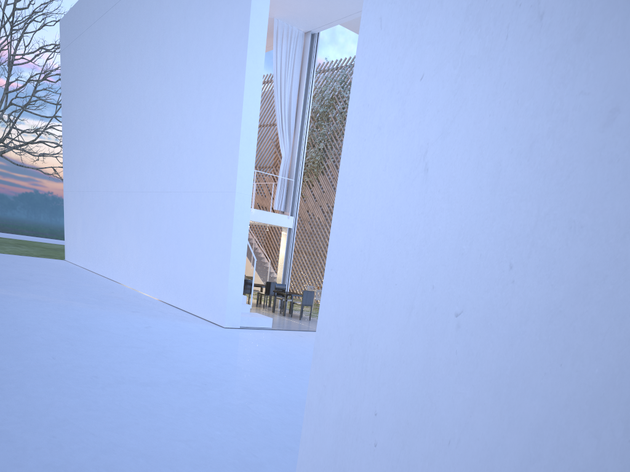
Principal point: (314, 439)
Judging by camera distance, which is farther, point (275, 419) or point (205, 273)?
point (205, 273)

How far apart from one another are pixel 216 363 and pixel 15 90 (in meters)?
14.7

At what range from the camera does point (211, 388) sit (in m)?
3.32

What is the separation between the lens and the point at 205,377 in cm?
354

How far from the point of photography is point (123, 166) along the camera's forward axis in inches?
303

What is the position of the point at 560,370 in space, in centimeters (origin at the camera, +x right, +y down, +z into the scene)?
(35, -10, 72)

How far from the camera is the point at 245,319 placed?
5.83 meters

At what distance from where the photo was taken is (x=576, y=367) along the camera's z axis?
2.31 ft

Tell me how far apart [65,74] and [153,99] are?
4.87 meters

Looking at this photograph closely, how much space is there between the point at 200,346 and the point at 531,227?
4.04 metres

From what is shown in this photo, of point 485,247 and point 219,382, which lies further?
point 219,382

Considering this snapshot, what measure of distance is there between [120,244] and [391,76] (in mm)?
8295

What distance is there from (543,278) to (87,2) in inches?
434

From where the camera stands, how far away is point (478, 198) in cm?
80

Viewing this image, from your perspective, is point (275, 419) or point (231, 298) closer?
point (275, 419)

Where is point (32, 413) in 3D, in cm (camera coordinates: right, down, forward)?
(-137, -13, 245)

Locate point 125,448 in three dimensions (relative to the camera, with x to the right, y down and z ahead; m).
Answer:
(-0.83, 0.04, 2.23)

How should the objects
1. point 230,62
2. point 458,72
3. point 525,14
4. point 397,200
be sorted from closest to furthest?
point 525,14
point 458,72
point 397,200
point 230,62

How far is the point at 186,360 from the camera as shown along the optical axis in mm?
3950

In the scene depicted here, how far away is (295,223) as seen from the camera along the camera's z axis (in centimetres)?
781

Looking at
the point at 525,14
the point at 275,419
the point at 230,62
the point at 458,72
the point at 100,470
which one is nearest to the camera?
the point at 525,14

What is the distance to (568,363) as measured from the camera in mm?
711

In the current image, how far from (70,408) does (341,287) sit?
201 centimetres
